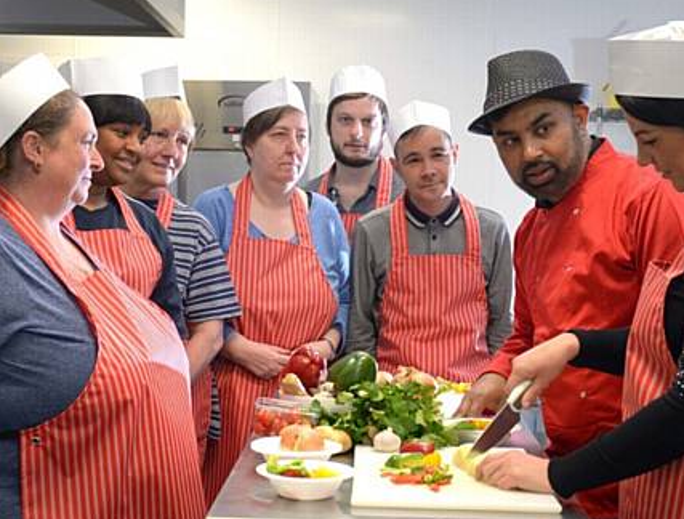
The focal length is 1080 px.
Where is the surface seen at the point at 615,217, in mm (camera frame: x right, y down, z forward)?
(493, -76, 1960)

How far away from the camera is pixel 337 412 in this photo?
204 cm

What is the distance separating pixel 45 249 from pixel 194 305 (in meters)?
0.85

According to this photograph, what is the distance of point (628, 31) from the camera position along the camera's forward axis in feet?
20.4

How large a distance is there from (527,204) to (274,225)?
3587 millimetres

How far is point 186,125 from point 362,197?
0.90m

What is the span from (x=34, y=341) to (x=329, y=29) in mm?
4804

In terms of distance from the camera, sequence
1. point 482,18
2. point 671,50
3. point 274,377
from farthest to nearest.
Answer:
1. point 482,18
2. point 274,377
3. point 671,50

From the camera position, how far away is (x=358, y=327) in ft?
9.67

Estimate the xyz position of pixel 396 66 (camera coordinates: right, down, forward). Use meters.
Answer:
(0.31, -1.11, 6.24)

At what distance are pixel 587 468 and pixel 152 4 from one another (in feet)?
7.43

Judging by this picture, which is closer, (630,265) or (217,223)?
(630,265)

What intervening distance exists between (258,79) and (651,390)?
4828mm

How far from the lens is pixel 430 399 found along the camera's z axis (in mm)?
2023

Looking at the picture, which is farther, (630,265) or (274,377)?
(274,377)

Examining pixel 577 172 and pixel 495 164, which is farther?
pixel 495 164

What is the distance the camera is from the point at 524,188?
212 centimetres

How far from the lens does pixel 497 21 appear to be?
20.5 feet

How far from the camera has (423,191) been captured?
2.93 meters

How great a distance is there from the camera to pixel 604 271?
1.96m

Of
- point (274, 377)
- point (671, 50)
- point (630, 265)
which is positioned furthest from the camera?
point (274, 377)

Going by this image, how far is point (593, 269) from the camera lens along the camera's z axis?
1.97 metres

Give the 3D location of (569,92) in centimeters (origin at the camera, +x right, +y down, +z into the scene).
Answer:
(42, -31, 201)
